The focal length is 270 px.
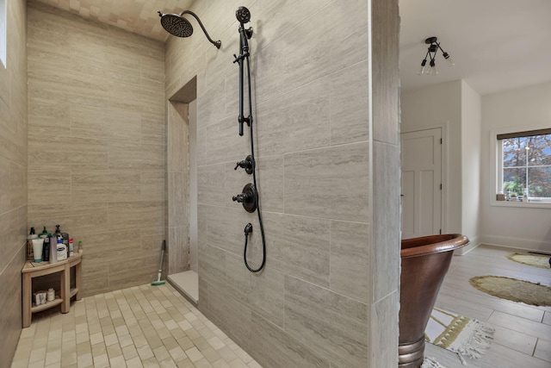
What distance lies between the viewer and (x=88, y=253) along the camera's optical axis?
2.63 metres

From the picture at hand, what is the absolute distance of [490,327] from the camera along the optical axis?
6.70 ft

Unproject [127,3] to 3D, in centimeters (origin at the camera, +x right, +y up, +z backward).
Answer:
(-132, 161, -238)

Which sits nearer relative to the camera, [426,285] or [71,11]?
[426,285]

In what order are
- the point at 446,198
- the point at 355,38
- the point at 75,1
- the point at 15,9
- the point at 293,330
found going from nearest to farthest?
the point at 355,38 < the point at 293,330 < the point at 15,9 < the point at 75,1 < the point at 446,198

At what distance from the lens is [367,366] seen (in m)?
1.05

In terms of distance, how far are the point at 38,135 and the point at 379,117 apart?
284 centimetres

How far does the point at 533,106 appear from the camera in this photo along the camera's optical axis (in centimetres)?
434

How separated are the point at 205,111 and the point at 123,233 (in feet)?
5.36

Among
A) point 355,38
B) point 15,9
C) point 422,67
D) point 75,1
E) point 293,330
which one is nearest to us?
point 355,38

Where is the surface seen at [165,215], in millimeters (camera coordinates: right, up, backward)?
(-1261, -366, -3066)

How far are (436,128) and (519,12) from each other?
193 centimetres

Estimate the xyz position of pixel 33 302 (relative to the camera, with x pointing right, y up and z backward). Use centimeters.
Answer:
(-200, -97, -220)

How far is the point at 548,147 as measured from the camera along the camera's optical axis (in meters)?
4.29

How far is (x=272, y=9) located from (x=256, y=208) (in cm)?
114

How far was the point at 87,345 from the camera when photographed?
1830 mm

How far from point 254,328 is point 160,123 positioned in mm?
2410

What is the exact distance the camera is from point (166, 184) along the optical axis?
303 cm

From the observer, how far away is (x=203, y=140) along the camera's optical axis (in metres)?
2.23

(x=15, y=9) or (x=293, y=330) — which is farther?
(x=15, y=9)

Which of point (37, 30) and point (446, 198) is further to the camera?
point (446, 198)

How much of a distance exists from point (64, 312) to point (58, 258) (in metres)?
0.46

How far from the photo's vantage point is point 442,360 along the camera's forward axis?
65.9 inches
